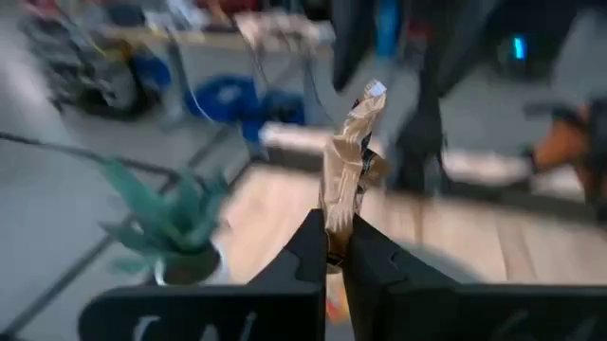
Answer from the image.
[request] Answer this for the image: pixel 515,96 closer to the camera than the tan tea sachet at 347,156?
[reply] no
